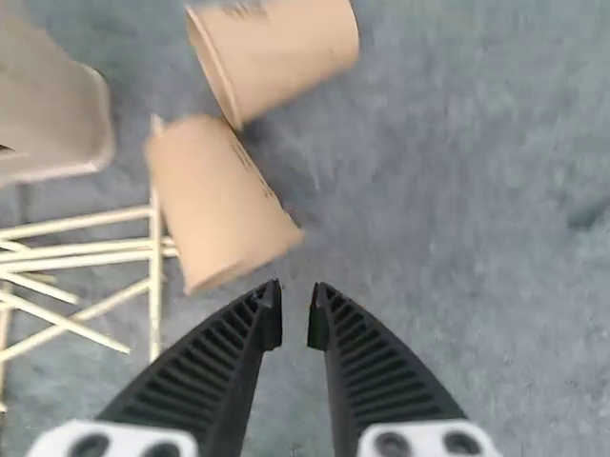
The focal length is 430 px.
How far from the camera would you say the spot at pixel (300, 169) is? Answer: ~28.9 centimeters
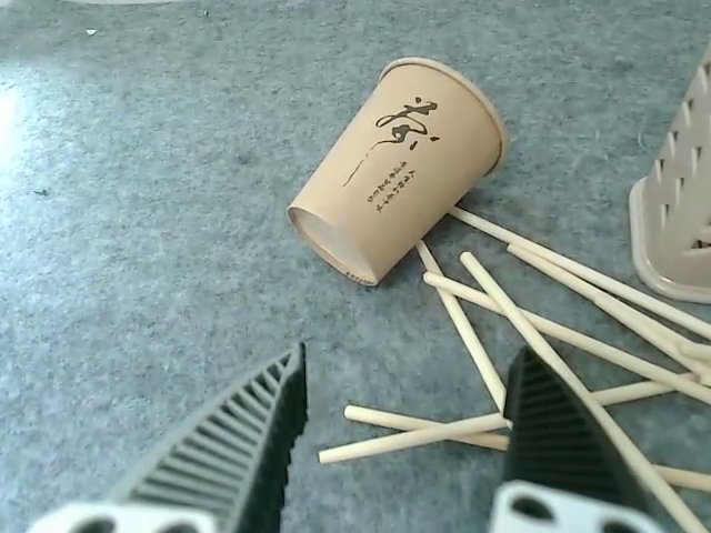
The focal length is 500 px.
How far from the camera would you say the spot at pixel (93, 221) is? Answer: ~27.5 centimeters
